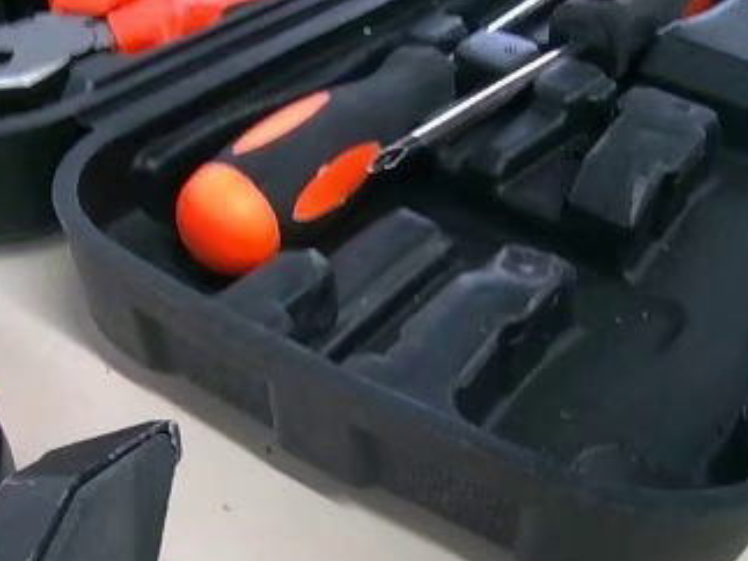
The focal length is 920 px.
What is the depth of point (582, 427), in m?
0.165
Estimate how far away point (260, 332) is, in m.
0.135
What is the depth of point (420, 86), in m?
0.208
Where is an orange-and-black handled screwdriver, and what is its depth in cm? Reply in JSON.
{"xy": [260, 198], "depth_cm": 16.9}
